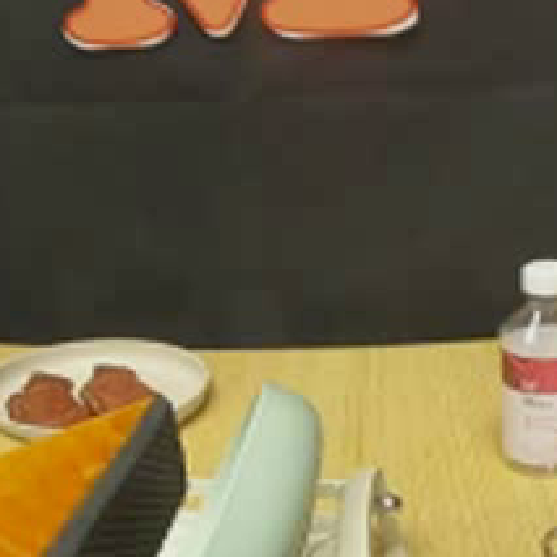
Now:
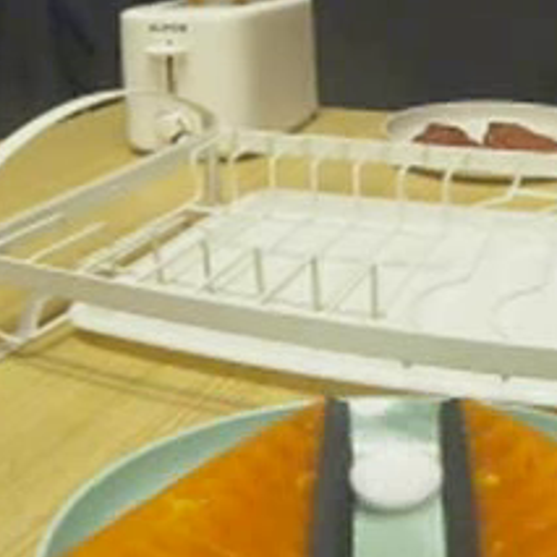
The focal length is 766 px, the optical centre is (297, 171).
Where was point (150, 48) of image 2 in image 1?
out of view
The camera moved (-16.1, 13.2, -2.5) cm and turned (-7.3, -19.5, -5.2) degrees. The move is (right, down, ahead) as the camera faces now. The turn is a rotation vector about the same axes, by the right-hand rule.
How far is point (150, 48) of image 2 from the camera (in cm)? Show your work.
In image 1: out of view, so can't triangulate
Depth ≈ 67.2 cm
